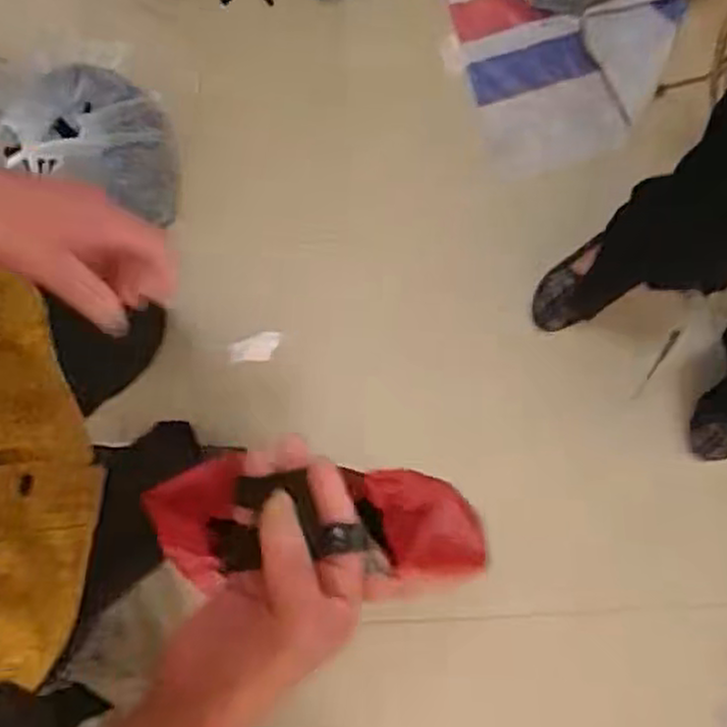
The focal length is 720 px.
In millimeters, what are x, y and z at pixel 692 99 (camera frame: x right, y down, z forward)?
(549, -443, 1151)

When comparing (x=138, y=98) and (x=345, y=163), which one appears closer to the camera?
(x=138, y=98)

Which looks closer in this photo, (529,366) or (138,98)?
(138,98)

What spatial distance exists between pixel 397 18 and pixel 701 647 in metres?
1.170

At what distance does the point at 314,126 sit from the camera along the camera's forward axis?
1.310 meters

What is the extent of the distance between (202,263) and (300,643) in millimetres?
1093

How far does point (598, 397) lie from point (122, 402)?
0.820m

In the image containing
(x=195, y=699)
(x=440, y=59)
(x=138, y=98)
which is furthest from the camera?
(x=440, y=59)

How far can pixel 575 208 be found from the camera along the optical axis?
47.83 inches

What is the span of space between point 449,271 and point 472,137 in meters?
0.245

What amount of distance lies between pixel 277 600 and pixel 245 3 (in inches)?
49.14

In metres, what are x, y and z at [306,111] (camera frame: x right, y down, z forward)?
(-0.109, -0.478, 1.311)

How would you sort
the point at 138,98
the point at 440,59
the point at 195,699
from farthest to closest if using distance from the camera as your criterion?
1. the point at 440,59
2. the point at 138,98
3. the point at 195,699

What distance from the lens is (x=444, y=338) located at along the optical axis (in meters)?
1.321

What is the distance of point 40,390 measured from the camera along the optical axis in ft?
1.500

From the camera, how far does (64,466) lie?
47.8cm

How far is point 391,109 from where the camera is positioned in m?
1.271

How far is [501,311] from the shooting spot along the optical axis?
1.280 m

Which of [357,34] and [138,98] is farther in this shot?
[357,34]

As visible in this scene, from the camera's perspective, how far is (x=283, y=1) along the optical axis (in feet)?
4.158

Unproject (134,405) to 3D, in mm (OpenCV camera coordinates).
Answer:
(-397, 64, 1278)

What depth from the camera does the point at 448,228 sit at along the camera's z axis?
1.285m

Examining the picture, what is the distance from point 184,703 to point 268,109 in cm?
119.8
